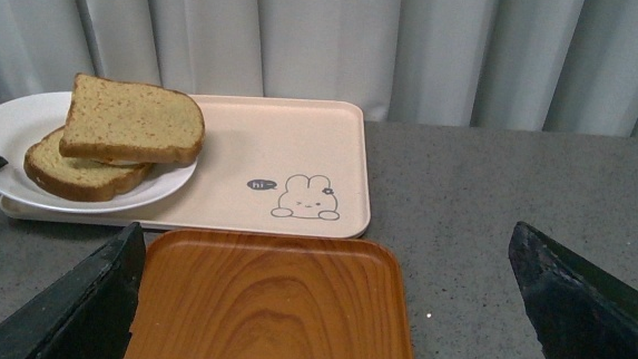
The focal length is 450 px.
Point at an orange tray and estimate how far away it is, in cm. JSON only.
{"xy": [243, 312], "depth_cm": 35.3}
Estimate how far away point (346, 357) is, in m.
0.319
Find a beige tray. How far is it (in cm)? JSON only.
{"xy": [280, 170], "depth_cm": 51.8}
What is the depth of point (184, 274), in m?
0.385
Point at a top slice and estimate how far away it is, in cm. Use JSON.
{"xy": [119, 122], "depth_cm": 45.8}
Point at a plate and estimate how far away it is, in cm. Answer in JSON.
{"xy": [6, 131], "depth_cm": 49.6}
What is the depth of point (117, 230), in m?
0.437
